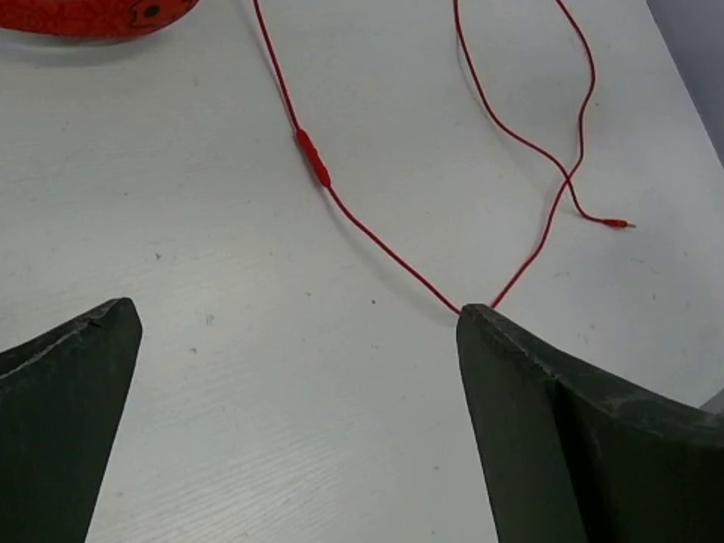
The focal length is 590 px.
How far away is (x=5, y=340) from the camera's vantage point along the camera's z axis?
270 millimetres

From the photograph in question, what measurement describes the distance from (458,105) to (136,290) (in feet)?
1.002

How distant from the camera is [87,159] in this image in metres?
0.311

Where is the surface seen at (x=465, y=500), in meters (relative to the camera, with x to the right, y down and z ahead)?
(0.067, 0.149, 0.393)

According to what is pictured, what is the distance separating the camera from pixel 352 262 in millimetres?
390

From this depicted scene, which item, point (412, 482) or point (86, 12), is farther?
point (412, 482)

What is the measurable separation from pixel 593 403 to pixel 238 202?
0.298 m

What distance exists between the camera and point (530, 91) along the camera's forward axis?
1.784 feet

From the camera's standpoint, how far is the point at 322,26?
0.428 meters

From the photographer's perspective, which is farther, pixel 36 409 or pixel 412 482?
pixel 412 482

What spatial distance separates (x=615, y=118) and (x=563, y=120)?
0.283 feet

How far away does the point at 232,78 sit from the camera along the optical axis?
0.375m

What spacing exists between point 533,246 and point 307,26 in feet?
0.816

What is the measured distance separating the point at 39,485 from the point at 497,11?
0.563 m

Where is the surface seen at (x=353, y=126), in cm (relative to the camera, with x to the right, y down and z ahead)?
(-0.6, -10.5, 42.0)

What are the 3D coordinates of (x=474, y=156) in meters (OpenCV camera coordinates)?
(0.091, -0.094, 0.481)

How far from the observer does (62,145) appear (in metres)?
0.305

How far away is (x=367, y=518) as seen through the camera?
0.351 meters

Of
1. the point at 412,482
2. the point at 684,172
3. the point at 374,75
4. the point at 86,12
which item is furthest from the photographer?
the point at 684,172

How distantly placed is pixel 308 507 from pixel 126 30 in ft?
0.938

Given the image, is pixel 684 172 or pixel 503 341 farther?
pixel 684 172

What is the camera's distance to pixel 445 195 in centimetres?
45.1

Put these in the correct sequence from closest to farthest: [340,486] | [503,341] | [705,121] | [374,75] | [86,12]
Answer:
[503,341] → [86,12] → [340,486] → [374,75] → [705,121]
